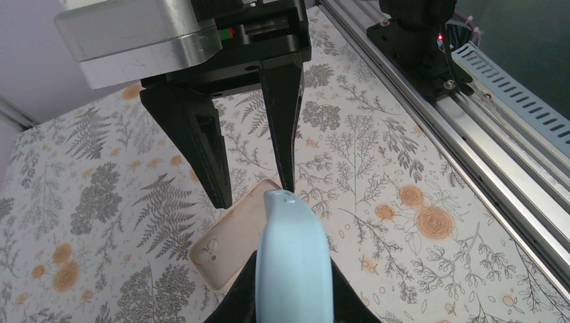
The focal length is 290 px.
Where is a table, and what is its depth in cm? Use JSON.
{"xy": [101, 202], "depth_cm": 46.6}
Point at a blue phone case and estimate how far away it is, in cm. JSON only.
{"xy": [296, 263], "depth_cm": 7.0}
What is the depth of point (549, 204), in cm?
31.6
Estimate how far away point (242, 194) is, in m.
0.41
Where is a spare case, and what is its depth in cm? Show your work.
Position in the image: (229, 243)
Endpoints: (203, 277), (271, 179)
Span in pixels = √((271 - 203)² + (277 - 179)²) = 119 px
Physical span ≈ 15.3 cm
Depth = focal length · physical span / span in pixels = 290 · 15.3 / 119 = 37.3 cm
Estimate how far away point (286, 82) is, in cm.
15.0
